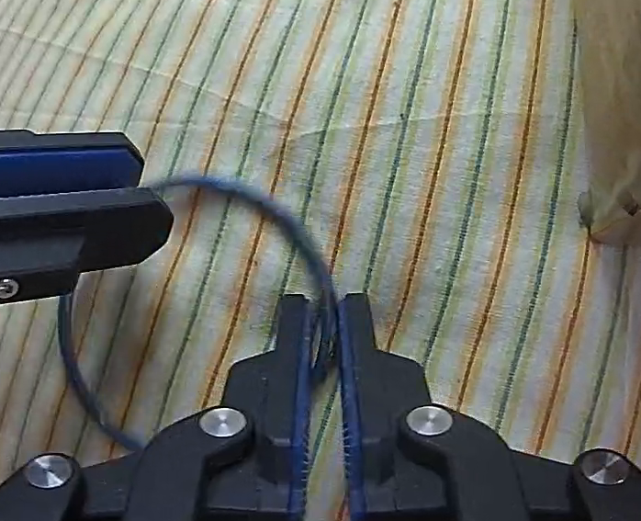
> So is the point at <208, 104> further from the camera than 6.1 centimetres, would you say?
Yes
> Checking: how far is the point at <547, 164> from my camera right now? Answer in centimeters.
11.8 centimetres
> Find the distance between the point at <206, 310> and the point at <68, 18>. Answer in centimeters.
11.2 centimetres
> How far is the point at <275, 276> from where the picture was taken? Answer in centimeters.
12.9 centimetres
> In terms of distance to the camera, which is greater: the point at <192, 441> or the point at <206, 310>?
The point at <206, 310>
> What's the depth of the point at <48, 41> in this frame? Answer in centimeters.
16.3 centimetres
> i need the depth for the point at <68, 18>
Answer in centimeters.
16.3 centimetres
> From the point at <192, 441>, how far is the point at <275, 276>? Answer in centimeters.
5.7 centimetres
